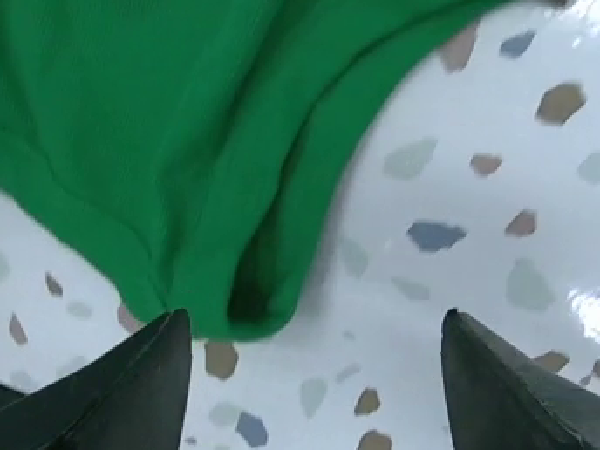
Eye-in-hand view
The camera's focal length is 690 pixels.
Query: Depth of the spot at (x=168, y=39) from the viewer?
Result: roughly 24.6 centimetres
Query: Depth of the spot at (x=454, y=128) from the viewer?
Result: roughly 23.5 centimetres
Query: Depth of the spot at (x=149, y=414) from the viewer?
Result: roughly 11.1 centimetres
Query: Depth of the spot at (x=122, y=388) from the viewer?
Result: roughly 10.0 centimetres
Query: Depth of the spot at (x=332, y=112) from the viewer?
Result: roughly 24.0 centimetres
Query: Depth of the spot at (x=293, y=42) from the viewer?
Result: roughly 24.0 centimetres
